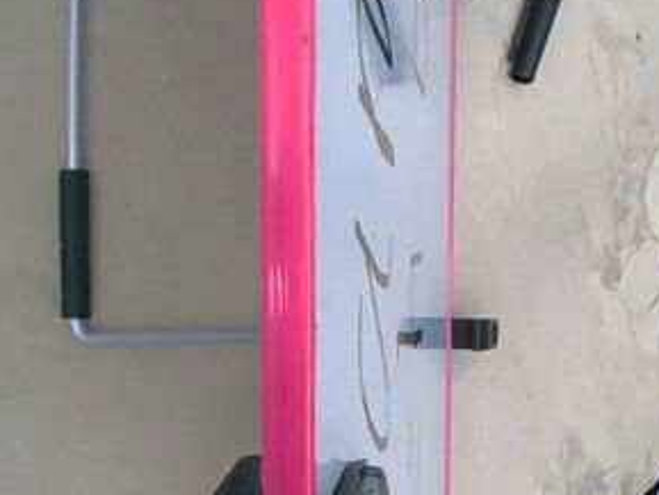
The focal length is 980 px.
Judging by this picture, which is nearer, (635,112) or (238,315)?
(238,315)

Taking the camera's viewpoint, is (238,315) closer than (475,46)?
Yes

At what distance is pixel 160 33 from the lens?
366 mm

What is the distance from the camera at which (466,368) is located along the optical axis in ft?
1.40

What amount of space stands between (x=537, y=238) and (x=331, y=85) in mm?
342

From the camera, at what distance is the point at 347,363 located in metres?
0.13

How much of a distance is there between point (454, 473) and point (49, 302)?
0.19 metres

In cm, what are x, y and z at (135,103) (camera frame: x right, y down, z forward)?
(-7.0, -5.1, 36.2)

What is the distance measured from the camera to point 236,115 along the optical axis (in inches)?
14.94

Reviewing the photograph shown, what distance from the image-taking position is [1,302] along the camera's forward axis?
0.34m

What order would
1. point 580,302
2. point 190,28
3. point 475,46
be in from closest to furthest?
point 190,28 < point 475,46 < point 580,302

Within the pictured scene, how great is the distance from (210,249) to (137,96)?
6.2 cm

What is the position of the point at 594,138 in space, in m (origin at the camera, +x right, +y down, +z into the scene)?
(0.124, -0.051, 0.459)

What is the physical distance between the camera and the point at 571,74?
452 millimetres

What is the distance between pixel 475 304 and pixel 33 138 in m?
0.20

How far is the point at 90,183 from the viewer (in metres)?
0.35

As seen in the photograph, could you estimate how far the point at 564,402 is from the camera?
45.4 cm
